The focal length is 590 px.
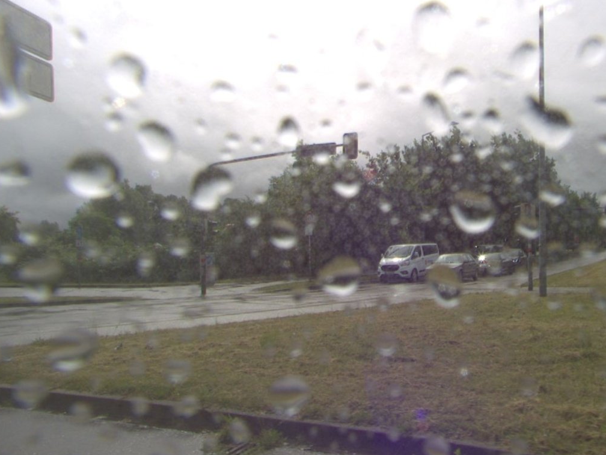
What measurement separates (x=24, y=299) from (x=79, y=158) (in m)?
15.9

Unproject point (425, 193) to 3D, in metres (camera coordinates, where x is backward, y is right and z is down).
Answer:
(-38.37, 8.14, -2.18)

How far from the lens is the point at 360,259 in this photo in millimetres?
44480

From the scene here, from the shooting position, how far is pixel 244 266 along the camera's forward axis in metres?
36.4

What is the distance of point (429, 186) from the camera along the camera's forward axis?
44780mm

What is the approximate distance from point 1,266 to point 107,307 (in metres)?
24.0

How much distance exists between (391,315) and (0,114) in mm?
7493

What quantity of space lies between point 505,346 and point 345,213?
3294 centimetres

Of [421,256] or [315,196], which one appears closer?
[421,256]

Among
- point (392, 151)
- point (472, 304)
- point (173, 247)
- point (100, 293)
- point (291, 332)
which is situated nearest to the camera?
point (291, 332)

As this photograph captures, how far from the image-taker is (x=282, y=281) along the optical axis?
32354 millimetres

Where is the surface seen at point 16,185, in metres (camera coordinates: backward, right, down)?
(-8.84, -3.89, -0.54)

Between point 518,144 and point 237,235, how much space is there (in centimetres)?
3584

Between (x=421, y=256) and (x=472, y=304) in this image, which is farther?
(x=421, y=256)

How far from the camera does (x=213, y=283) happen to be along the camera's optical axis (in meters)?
30.9

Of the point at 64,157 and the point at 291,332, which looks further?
the point at 291,332

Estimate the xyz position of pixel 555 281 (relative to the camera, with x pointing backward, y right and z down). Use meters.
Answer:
(-24.56, 11.06, 2.25)

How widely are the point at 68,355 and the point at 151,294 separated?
59.4 feet

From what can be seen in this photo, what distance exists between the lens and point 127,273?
34.4 meters

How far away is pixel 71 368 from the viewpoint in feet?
23.9

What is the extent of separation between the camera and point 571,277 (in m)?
26.4

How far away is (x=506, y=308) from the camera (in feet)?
41.8

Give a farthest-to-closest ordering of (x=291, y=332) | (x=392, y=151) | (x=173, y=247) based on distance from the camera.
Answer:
(x=392, y=151) → (x=173, y=247) → (x=291, y=332)
